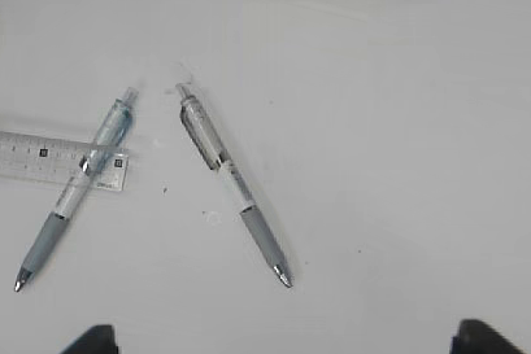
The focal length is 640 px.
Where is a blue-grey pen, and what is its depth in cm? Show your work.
Location: (118, 121)
Opposite edges: (21, 288), (136, 90)
Size in the image = sqrt((136 - 21)^2 + (288 - 90)^2) = 229 px
Real size ≈ 14.8 cm
Distance from the camera = focal length * real size / size in the image = 640 * 14.8 / 229 = 41.4 cm
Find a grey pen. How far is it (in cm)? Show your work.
Location: (199, 125)
Opposite edges: (176, 85), (288, 286)
Size in the image = sqrt((288 - 176)^2 + (286 - 85)^2) = 230 px
Real size ≈ 15.1 cm
Distance from the camera = focal length * real size / size in the image = 640 * 15.1 / 230 = 42.0 cm
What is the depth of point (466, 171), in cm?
39.6
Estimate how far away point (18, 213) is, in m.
0.423
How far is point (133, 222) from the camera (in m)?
0.415
